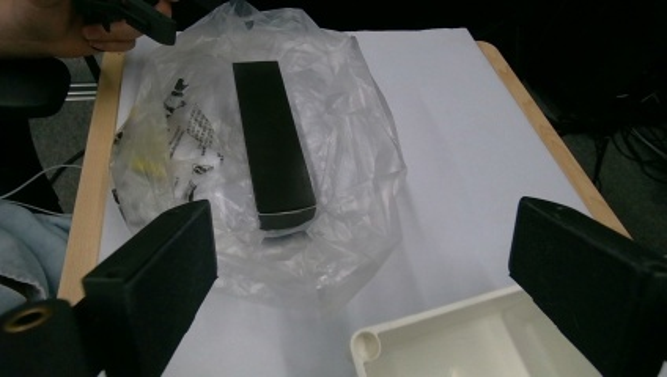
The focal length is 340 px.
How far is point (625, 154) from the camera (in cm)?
144.5
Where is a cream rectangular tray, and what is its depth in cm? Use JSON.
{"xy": [486, 335], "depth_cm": 29.8}
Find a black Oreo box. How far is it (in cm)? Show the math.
Location: (279, 168)
Opposite edges: (247, 148), (298, 139)
Apparent size = √((298 − 247)² + (148 − 139)²) = 52 px
Real size ≈ 4.6 cm
Distance = focal length × real size / apparent size = 340 × 4.6 / 52 = 30.1 cm
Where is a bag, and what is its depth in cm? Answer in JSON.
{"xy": [304, 267], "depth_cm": 24.2}
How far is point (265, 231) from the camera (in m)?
0.270
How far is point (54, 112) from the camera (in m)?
0.365
